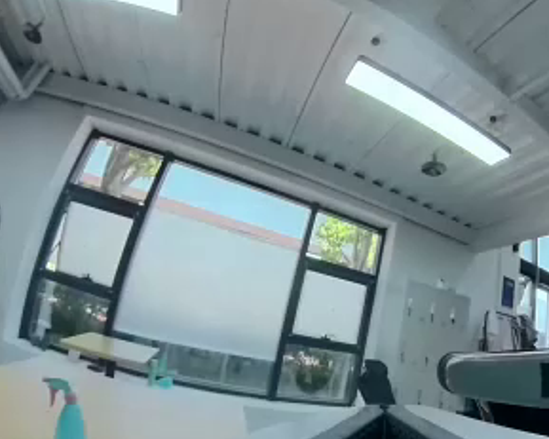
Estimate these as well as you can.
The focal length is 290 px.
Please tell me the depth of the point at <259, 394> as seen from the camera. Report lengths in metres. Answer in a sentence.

It's roughly 2.86 m from the lens.

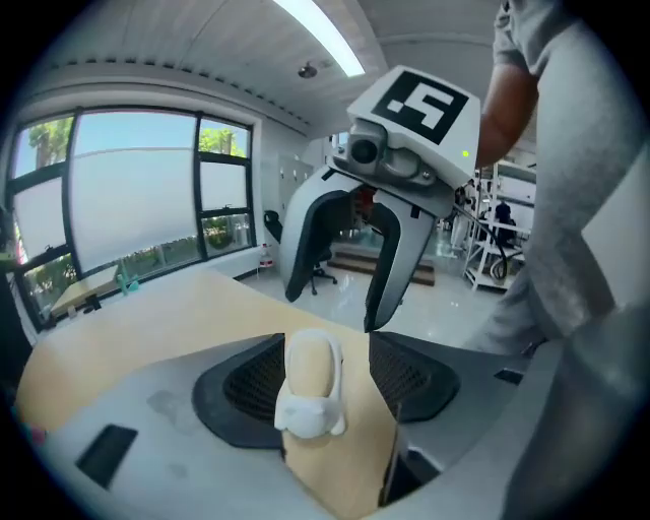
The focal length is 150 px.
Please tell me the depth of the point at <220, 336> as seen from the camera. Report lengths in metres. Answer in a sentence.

It's roughly 0.33 m from the lens.

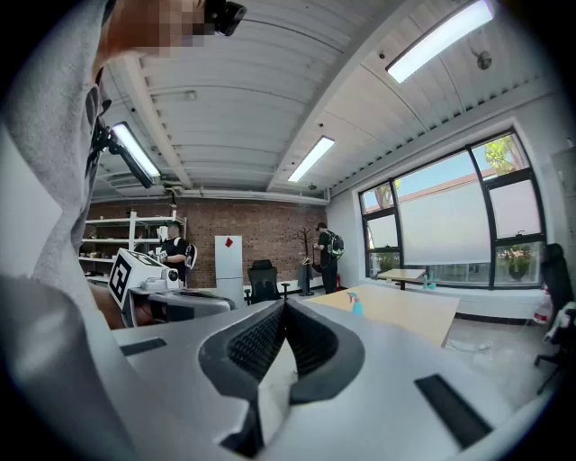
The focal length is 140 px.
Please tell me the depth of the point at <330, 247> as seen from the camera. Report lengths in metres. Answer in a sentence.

It's roughly 2.66 m from the lens.

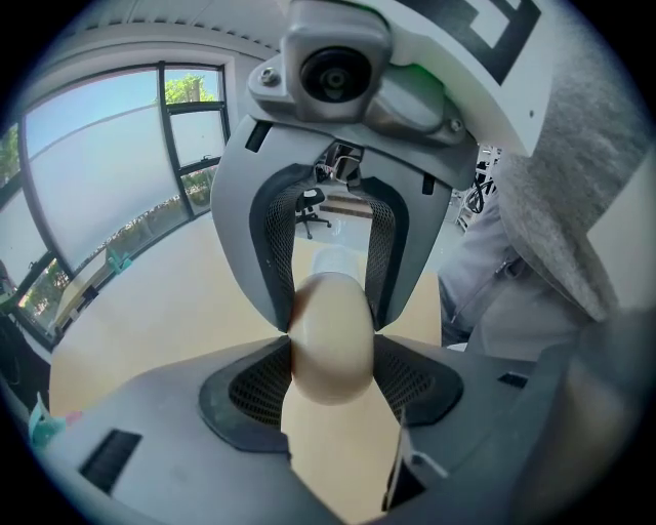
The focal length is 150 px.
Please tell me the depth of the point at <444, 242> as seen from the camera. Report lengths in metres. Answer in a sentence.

It's roughly 1.99 m from the lens.

